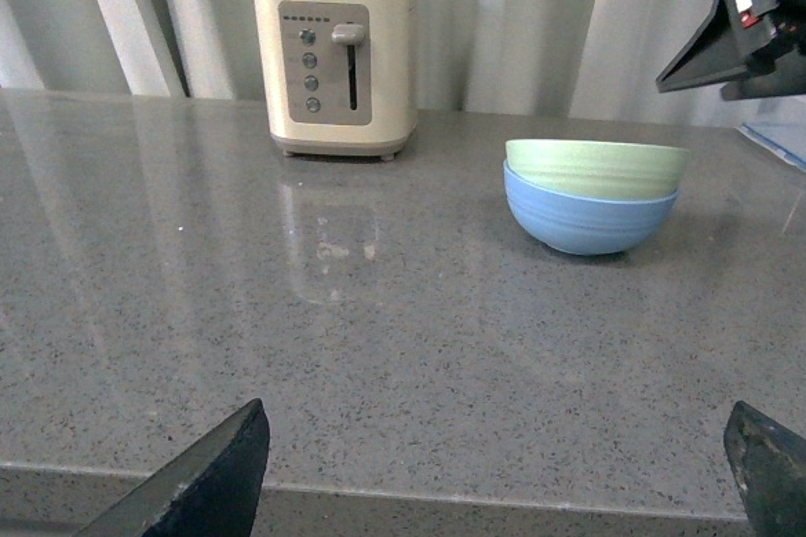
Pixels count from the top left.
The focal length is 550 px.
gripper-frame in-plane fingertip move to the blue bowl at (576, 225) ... Right by 3.4 inches, then down by 2.8 inches.
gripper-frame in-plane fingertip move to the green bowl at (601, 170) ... Right by 3.9 inches, then down by 1.4 inches.
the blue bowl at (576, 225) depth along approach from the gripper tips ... 11.0 inches.
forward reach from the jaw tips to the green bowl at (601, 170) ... 11.3 inches.
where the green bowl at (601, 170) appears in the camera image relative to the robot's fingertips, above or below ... Above.
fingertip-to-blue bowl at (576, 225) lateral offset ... Right by 3.4 inches.
